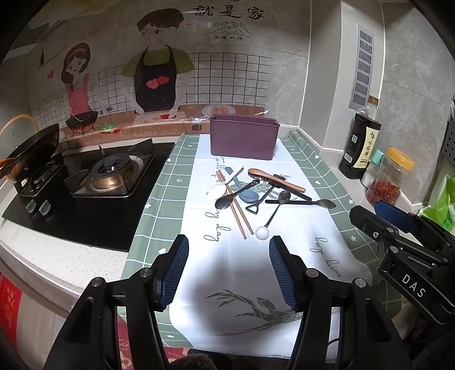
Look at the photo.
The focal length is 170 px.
If the cartoon cook decal seen at column 153, row 68 and the metal spoon seen at column 261, row 233 exchange spots in this image, where does the cartoon cook decal seen at column 153, row 68 sit relative to the metal spoon seen at column 261, row 233, left or right?
right
If each object's y is its pixel distance from the top edge of the image, which is farther from zero, the cartoon cook decal seen at column 153, row 68 or the metal spoon seen at column 261, row 233?
the metal spoon
If the goal is to get the cartoon cook decal seen at column 153, row 68 farther from the photo's vertical midline, should I tap its left or right side?
right
If something moved straight from the lens to each object at the same pace, which trip, to the metal spoon seen at column 261, row 233 or the cartoon cook decal seen at column 153, row 68, would be slower?
the cartoon cook decal
